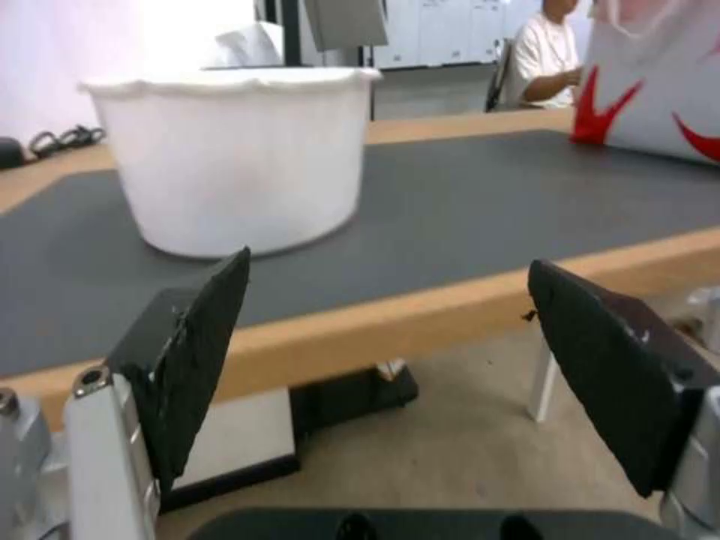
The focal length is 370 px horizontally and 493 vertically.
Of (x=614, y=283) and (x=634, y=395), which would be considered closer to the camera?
(x=634, y=395)

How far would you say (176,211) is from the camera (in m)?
0.253

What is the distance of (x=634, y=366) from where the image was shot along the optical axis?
81 millimetres

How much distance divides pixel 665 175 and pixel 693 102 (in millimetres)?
70

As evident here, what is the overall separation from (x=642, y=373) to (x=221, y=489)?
118.1 cm

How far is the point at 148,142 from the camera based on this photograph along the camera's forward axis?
23.4 centimetres

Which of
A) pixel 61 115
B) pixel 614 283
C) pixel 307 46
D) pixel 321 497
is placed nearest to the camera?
pixel 614 283

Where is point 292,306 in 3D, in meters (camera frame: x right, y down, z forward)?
(-0.041, 0.016, 0.228)

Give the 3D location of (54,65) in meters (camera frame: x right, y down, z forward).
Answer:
(-0.561, -0.284, 0.666)

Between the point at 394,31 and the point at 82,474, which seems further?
the point at 394,31

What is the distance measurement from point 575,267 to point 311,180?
19.5 centimetres

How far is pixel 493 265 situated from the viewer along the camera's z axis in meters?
0.262

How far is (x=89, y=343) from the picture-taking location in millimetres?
200

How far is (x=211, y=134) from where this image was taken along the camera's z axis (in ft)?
0.743

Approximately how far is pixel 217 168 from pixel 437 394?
124.4 cm

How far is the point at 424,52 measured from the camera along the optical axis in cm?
286.5

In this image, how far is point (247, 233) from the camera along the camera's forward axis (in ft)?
0.857

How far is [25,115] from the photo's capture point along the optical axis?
67.4cm

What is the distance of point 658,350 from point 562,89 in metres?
2.205

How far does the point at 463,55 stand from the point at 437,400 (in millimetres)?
2428

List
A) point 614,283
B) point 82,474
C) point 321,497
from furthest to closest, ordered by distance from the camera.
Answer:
point 321,497, point 614,283, point 82,474

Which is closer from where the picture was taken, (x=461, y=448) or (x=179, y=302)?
(x=179, y=302)

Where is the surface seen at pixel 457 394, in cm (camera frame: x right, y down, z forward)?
(36.9, 34.3, 135.1)
